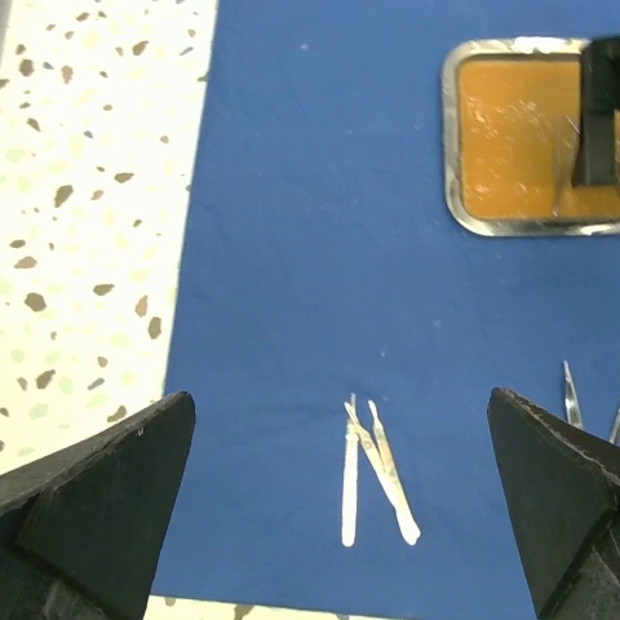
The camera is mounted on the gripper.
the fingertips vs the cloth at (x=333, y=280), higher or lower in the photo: Lower.
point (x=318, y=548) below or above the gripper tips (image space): Below.
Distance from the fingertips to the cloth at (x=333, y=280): 30.4 centimetres.
